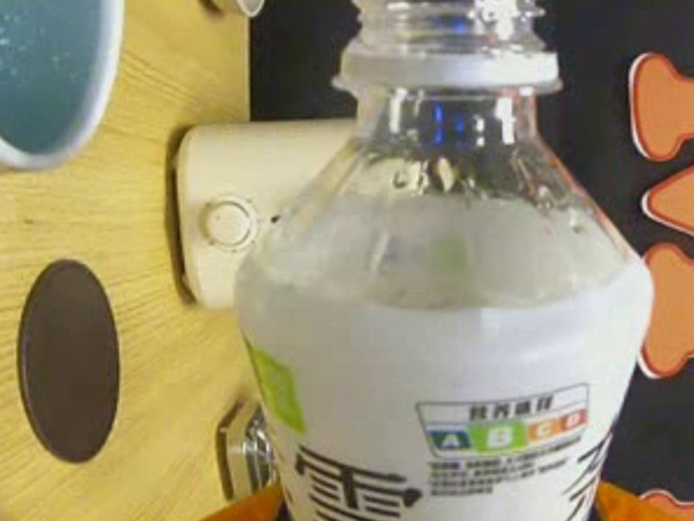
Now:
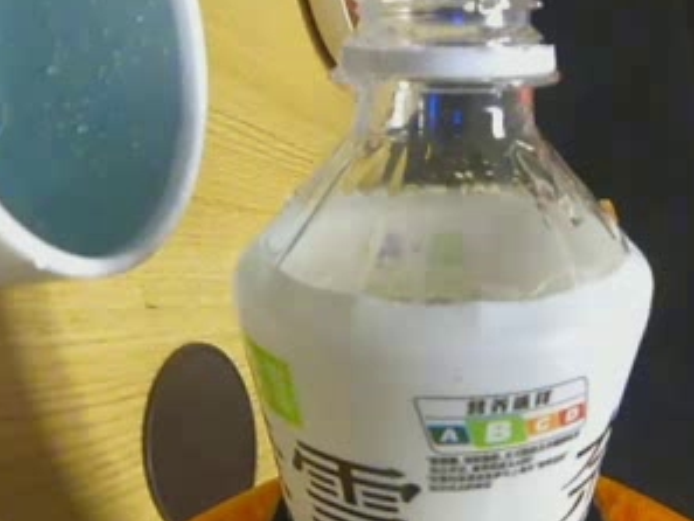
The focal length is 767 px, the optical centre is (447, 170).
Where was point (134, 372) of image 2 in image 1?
[9, 286]
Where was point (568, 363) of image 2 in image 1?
on the gripper
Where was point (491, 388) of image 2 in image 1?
moved
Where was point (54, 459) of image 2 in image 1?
out of view
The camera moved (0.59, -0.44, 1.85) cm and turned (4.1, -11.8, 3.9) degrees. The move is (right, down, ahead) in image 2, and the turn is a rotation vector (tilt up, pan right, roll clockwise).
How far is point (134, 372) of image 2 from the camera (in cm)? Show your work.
Same point in image 1: (9, 286)
Lens distortion: too large to triangulate
Depth: about 21.5 cm
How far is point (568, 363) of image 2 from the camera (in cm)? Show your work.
Same point in image 1: it moves with the camera, so can't triangulate
Depth: about 8.7 cm
